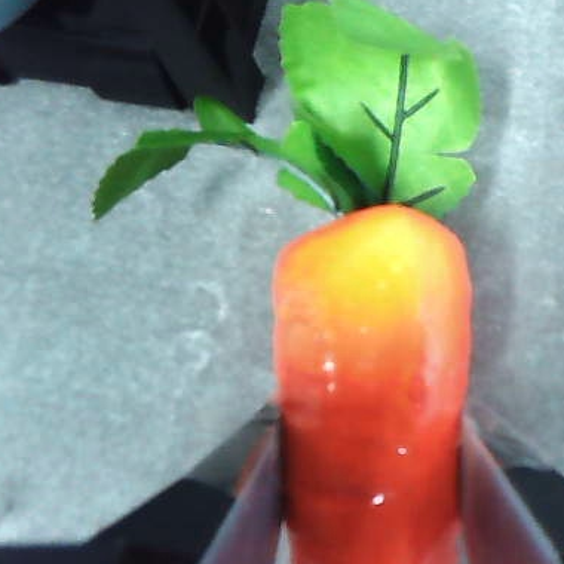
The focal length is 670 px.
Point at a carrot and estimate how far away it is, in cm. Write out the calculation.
Pixel: (371, 287)
Endpoints: (283, 427), (459, 423)
Size in the image = √((459 - 283)² + (427 - 423)²) = 176 px
Actual size ≈ 3.1 cm
Depth = focal length · actual size / size in the image = 670 · 3.1 / 176 = 11.8 cm
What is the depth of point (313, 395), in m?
0.114
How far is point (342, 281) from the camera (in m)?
0.115
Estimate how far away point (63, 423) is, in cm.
15.9
